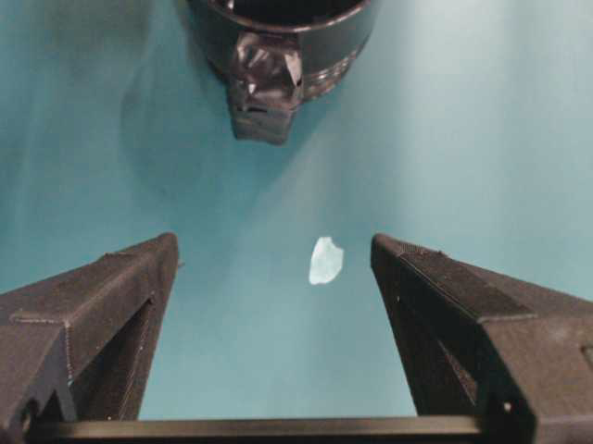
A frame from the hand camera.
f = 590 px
Where in the image do you see the small white scrap, and how far from the camera (in cm)? Answer "missing" if you can't see it.
(x=324, y=260), 23 cm
